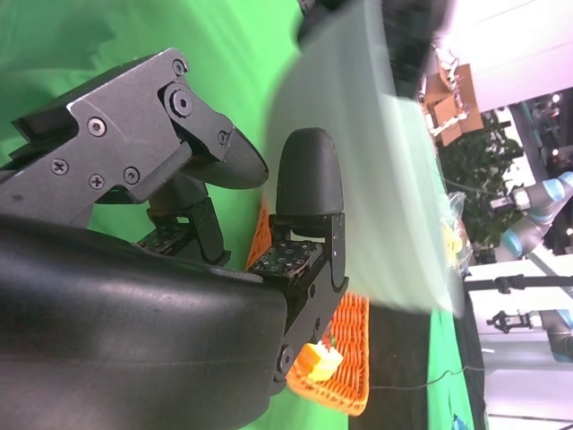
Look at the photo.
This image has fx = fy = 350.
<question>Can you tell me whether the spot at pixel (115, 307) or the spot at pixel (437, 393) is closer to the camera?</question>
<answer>the spot at pixel (115, 307)</answer>
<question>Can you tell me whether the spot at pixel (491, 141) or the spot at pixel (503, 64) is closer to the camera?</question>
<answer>the spot at pixel (503, 64)</answer>
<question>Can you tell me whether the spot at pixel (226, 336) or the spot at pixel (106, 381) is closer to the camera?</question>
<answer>the spot at pixel (106, 381)</answer>
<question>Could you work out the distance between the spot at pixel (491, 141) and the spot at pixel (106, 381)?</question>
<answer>about 485.6 centimetres</answer>
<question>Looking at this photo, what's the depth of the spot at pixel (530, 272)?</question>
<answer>about 157.5 centimetres</answer>
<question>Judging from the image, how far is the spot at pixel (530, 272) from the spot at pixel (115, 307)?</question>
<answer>about 190.1 centimetres</answer>
